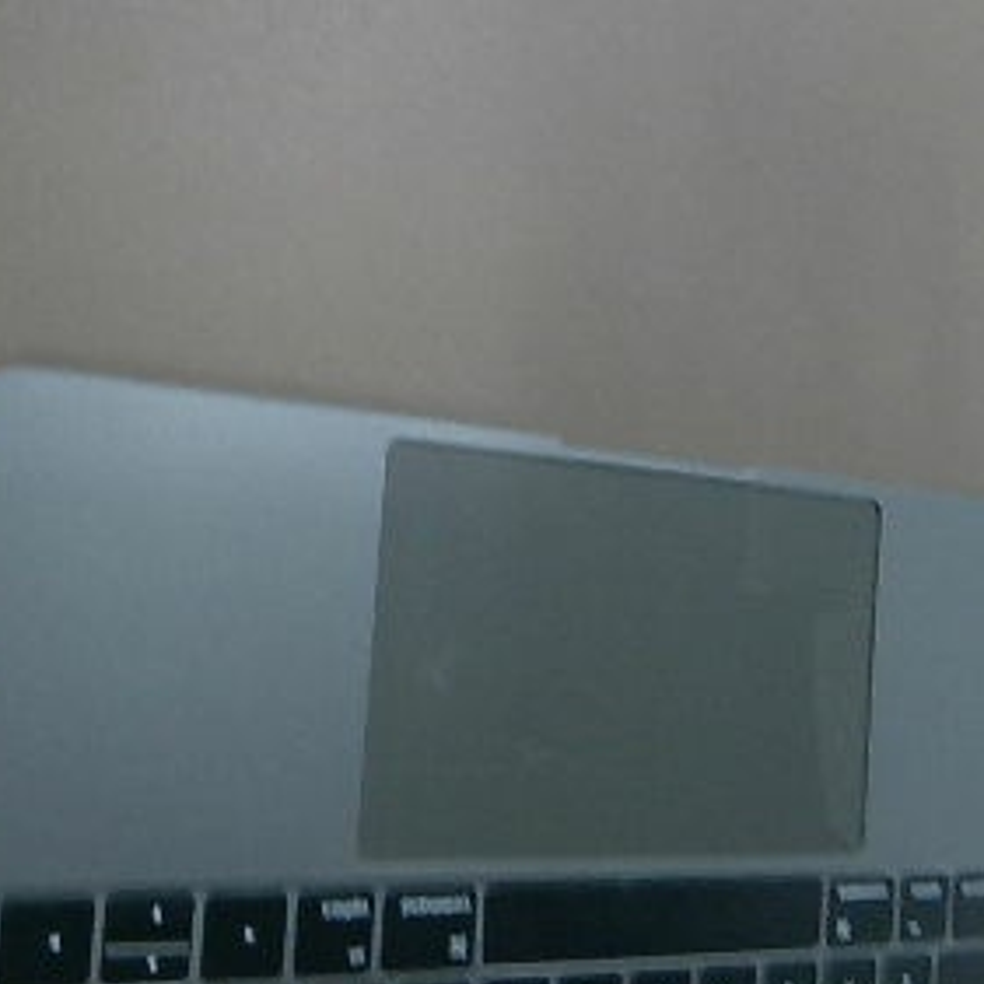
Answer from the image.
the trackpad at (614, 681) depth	0.36 m.
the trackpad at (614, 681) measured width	0.09 m.
